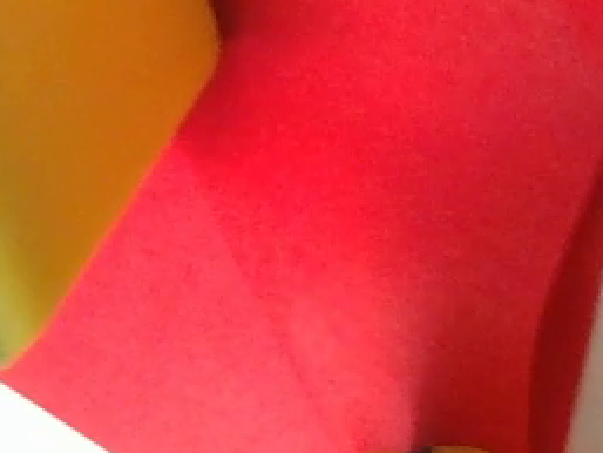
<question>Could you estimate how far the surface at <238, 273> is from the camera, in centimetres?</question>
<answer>about 10.7 cm</answer>
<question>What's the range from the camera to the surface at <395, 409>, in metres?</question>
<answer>about 0.097 m</answer>
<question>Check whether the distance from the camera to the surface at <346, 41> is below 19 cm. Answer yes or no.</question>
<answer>yes</answer>
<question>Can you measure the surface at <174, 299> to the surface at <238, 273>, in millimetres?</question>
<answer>about 12 mm</answer>
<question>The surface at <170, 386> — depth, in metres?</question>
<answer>about 0.120 m</answer>
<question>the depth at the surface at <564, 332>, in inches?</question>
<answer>about 3.3 in</answer>
